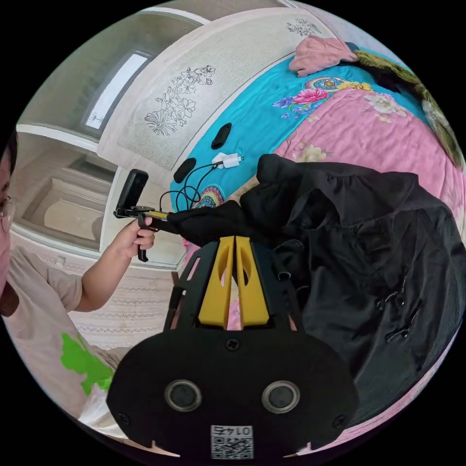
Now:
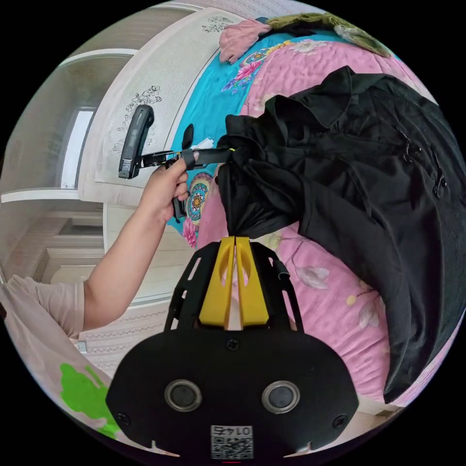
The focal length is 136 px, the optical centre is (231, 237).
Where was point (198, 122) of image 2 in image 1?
[237, 126]
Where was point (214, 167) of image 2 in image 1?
[230, 189]
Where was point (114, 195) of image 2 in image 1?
[131, 162]
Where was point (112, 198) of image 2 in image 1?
[129, 165]
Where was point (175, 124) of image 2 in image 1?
[216, 114]
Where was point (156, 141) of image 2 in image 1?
[190, 124]
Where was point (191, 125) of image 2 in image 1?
[229, 124]
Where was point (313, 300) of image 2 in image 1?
hidden
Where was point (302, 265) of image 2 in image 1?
hidden
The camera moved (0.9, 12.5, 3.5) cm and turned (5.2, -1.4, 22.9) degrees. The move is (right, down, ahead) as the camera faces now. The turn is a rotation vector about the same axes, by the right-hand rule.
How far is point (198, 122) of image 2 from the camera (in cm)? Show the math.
Same point in image 1: (237, 126)
Lens distortion: too large to triangulate
Estimated depth ≈ 50.0 cm
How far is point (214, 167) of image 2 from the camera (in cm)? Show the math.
Same point in image 1: (230, 189)
Lens distortion: too large to triangulate
Estimated depth ≈ 38.8 cm
